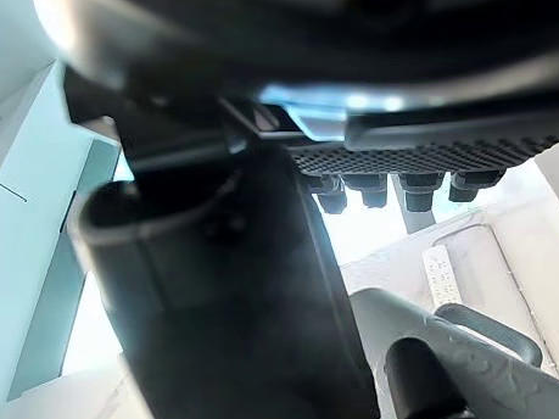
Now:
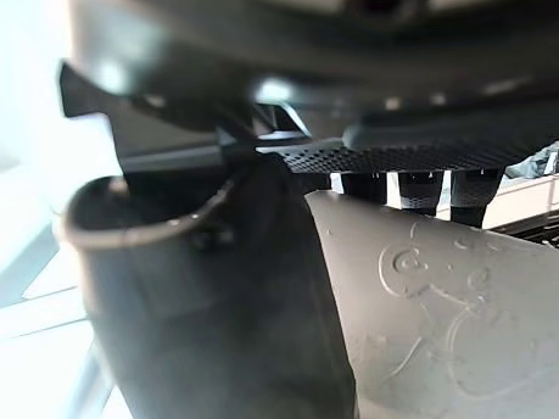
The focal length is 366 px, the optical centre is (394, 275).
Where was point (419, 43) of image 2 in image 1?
on the gripper
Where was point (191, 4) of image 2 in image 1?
on the gripper
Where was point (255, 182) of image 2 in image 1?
on the gripper
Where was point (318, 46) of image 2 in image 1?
on the gripper
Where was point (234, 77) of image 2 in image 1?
on the gripper
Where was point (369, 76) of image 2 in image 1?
on the gripper
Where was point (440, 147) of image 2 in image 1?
on the gripper
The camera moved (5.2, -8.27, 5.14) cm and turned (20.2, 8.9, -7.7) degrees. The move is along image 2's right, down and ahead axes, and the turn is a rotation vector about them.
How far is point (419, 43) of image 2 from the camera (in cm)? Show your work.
In image 1: it moves with the camera, so can't triangulate
Depth ≈ 4.2 cm
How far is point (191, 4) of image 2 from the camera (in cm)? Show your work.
In image 1: it moves with the camera, so can't triangulate
Depth ≈ 3.8 cm
